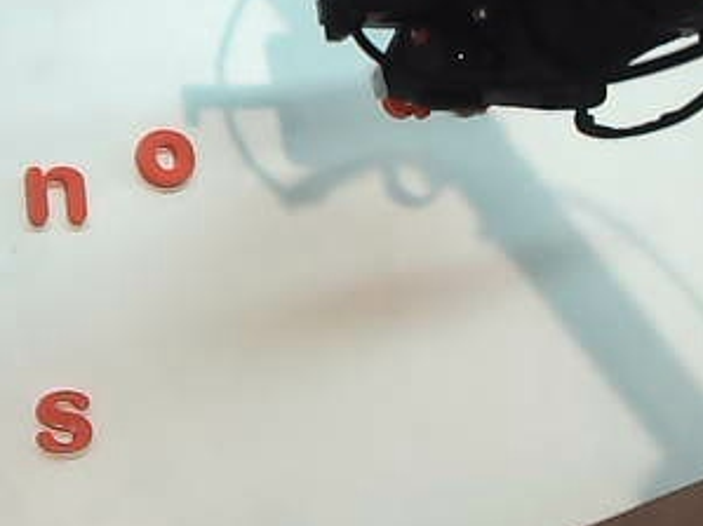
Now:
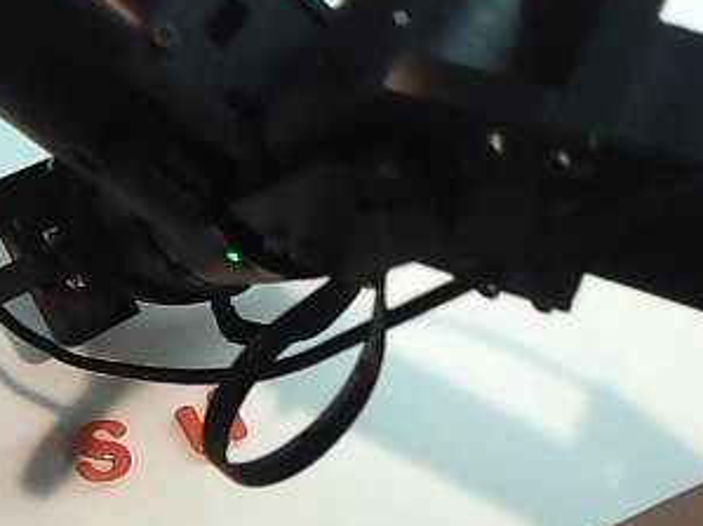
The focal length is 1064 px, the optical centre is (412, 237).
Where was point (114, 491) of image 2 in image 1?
[74, 464]
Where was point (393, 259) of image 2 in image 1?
moved
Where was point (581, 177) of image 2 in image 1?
moved
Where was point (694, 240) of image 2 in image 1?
moved
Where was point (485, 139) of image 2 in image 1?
moved
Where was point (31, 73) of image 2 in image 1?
moved
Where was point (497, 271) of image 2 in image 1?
moved
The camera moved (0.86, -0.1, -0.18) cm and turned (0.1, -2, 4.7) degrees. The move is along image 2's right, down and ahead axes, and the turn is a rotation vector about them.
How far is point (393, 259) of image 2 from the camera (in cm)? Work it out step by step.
Same point in image 1: it moved, so can't triangulate
Depth by eye ≈ 22.2 cm
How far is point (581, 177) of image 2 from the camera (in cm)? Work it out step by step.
Same point in image 1: it moved, so can't triangulate
Depth by eye ≈ 19.6 cm
